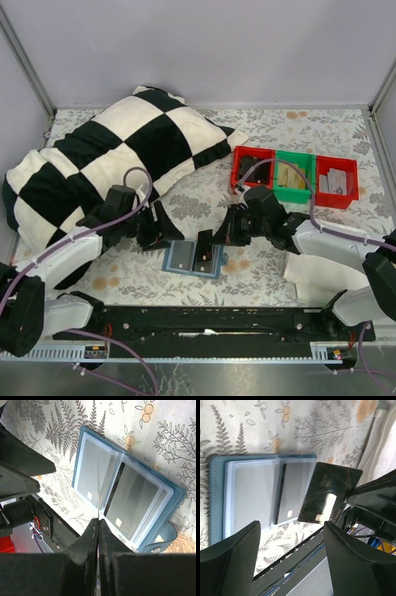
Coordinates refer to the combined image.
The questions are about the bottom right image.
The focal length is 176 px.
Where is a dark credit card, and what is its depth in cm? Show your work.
Position in the image: (329, 494)
Edge pixels: (320, 523), (340, 465)
Span in pixels = sqrt((340 - 320)**2 + (523 - 465)**2) = 61 px
True span ~ 7.6 cm
Depth = focal length * true span / span in pixels = 176 * 7.6 / 61 = 21.9 cm
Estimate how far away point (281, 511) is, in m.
0.239
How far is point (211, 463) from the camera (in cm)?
14.6
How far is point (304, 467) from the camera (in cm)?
23.8
